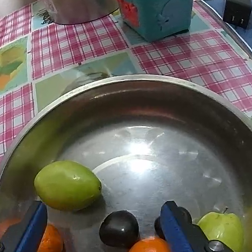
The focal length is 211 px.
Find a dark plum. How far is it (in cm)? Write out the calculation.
Pixel: (118, 227)
Edge pixels: (99, 230), (139, 230)
Span in pixels = 139 - 99 = 40 px
Physical span ≈ 2.8 cm
Depth = focal length · physical span / span in pixels = 211 · 2.8 / 40 = 14.8 cm
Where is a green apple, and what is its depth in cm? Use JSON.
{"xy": [224, 232], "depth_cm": 10.6}
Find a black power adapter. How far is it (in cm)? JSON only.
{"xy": [238, 5], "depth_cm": 17.8}
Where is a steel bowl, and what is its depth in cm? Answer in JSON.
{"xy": [138, 82], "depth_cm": 16.5}
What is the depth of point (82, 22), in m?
0.264
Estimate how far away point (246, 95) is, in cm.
17.1
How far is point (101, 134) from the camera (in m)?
0.187
